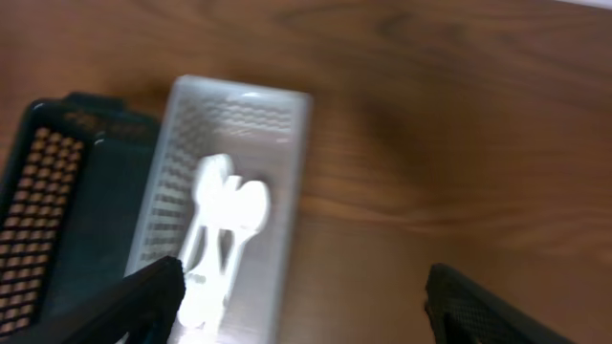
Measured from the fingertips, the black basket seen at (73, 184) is 35.1 centimetres away.
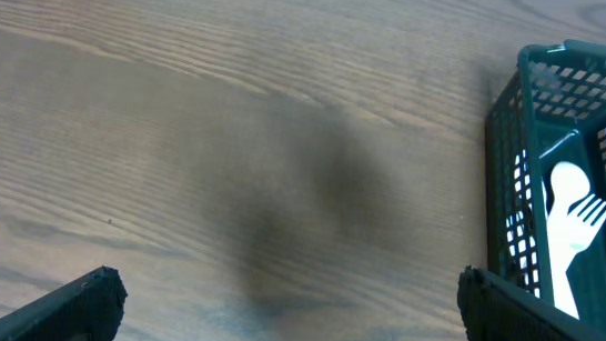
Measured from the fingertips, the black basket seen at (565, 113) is 39.7 centimetres away.
